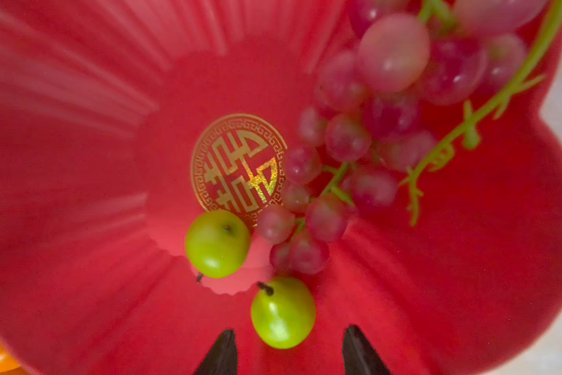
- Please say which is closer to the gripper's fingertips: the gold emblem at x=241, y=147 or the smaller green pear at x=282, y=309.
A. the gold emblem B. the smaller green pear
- B.
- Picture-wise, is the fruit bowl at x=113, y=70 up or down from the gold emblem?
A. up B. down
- A.
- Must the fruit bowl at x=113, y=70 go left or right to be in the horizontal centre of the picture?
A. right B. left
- A.
